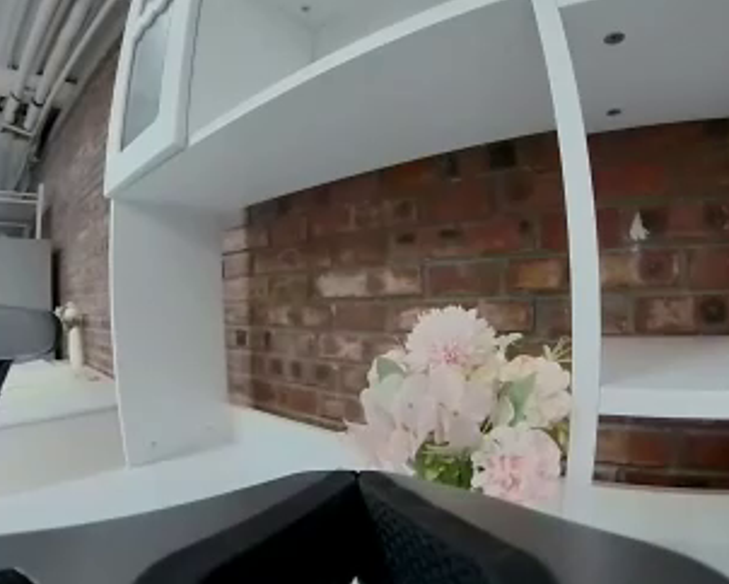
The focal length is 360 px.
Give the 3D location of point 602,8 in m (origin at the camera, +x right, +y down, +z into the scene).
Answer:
(0.150, -0.179, 0.173)

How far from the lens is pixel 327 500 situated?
0.282 ft

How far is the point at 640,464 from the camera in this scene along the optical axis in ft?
1.30

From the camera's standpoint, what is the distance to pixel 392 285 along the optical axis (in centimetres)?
61.1

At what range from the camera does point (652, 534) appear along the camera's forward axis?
1.028 feet

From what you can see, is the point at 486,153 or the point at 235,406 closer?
the point at 486,153

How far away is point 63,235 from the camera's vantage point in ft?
6.32

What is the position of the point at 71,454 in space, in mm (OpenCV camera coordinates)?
(-878, 487, 863)

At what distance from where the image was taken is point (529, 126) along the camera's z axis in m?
0.39

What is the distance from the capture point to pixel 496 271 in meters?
0.51

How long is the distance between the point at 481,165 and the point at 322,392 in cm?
50.2

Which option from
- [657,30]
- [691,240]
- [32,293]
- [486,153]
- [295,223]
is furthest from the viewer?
[32,293]

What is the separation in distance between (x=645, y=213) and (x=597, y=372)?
13.99 inches

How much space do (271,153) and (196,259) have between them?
1.156 ft

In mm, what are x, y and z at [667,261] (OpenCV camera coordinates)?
(384, -39, 388)

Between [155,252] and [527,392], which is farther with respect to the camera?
[155,252]

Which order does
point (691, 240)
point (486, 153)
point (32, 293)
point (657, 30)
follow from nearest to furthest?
point (657, 30) < point (691, 240) < point (486, 153) < point (32, 293)

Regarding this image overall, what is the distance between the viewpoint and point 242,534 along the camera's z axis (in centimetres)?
6.5

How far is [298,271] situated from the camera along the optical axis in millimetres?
737

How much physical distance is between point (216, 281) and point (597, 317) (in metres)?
0.72

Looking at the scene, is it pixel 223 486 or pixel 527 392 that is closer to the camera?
pixel 527 392

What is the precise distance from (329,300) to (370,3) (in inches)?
20.93

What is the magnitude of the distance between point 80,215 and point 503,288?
2.15 metres
